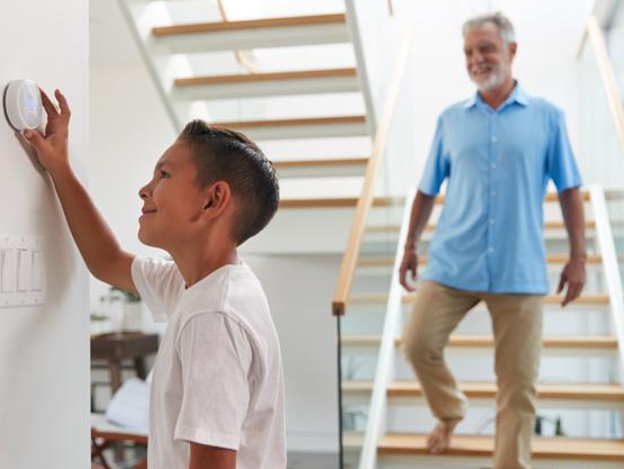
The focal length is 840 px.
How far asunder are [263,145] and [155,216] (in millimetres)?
3942

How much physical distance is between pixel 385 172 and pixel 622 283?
123cm

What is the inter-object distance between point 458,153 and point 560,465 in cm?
131

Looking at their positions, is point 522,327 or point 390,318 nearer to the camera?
point 522,327

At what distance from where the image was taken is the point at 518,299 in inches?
114

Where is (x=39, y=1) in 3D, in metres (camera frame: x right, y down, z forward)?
(-0.46, -0.39, 1.41)

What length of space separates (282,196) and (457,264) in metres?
2.68

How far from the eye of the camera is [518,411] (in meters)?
2.90

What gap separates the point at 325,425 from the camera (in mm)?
6185

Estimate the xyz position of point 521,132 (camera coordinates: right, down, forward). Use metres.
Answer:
(0.73, -0.36, 2.95)

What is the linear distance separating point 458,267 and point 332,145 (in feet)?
11.4

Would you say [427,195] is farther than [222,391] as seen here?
Yes

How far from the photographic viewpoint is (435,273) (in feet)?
9.86

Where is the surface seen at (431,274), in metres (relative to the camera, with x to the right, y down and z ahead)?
(0.43, 0.15, 3.03)

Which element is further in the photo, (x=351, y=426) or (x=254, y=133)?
(x=254, y=133)

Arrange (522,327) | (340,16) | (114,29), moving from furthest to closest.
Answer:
1. (114,29)
2. (340,16)
3. (522,327)

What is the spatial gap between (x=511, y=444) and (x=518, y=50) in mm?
3747

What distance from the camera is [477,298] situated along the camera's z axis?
9.84 feet

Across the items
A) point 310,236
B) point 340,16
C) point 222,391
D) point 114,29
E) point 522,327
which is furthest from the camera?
point 114,29

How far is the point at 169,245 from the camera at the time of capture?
52.3 inches

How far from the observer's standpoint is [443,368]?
10.1 feet

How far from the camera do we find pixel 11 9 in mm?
1315

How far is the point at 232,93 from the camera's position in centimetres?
442
